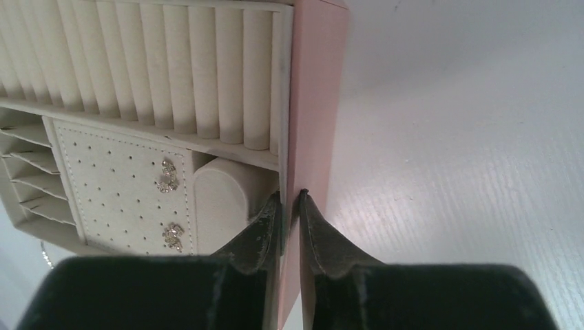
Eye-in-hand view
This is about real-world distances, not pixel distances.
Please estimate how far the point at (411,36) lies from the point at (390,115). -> 1.7 in
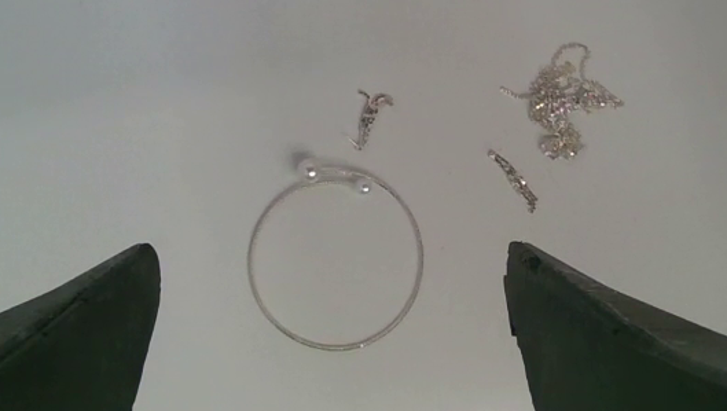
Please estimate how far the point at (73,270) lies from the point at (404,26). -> 10.2 in
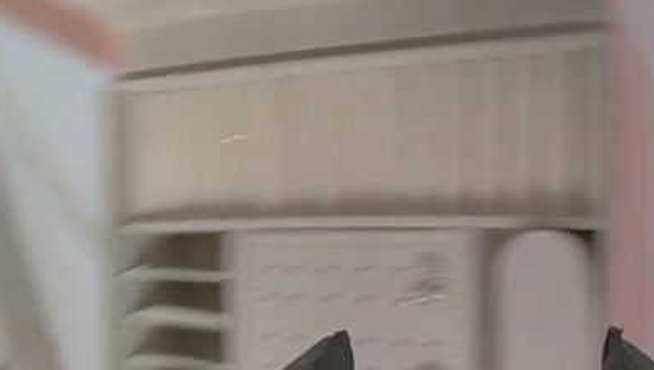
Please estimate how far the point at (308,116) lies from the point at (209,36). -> 2.1 in
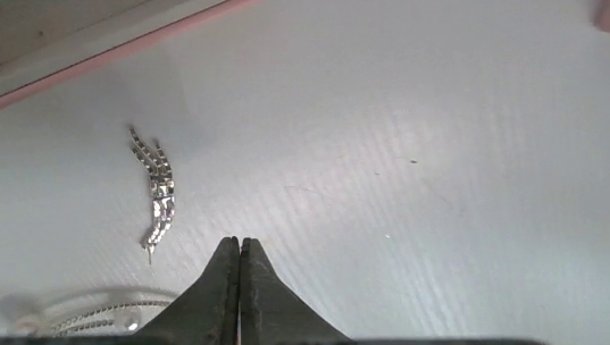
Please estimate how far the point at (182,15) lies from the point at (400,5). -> 3.2 in
